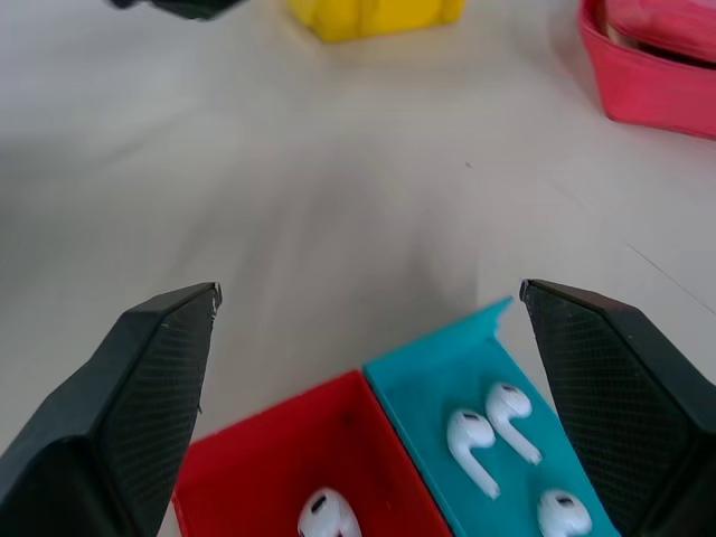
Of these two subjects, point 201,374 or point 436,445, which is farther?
point 436,445

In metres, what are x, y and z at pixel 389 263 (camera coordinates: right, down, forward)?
(0.020, -0.002, 0.232)

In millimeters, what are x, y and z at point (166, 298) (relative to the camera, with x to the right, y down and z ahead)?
(-36, 6, 86)

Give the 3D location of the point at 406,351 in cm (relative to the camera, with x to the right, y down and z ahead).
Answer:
(2.1, 3.2, 16.8)

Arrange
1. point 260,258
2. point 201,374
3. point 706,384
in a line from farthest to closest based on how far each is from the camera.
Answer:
point 260,258 → point 201,374 → point 706,384

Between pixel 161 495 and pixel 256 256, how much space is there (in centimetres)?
16.3

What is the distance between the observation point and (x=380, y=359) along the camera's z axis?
0.162m

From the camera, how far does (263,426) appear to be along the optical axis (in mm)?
149

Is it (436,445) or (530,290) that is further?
(436,445)

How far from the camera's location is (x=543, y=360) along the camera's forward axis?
0.310ft

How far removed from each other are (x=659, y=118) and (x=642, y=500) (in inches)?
14.46

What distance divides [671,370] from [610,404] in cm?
1.2

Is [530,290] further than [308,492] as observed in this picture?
No

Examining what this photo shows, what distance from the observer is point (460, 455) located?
0.162 m

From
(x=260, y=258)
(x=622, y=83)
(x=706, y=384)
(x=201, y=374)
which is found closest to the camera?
(x=706, y=384)

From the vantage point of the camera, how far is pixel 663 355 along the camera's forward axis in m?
0.066

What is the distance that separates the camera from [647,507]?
0.063m

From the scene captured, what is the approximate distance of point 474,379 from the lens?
0.604 feet

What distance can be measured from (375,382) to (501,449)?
5.9 cm

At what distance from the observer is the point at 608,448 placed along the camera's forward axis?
71mm

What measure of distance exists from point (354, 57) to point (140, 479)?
0.370m

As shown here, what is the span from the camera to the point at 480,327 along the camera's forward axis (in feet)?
0.609

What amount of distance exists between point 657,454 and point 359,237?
0.620 ft
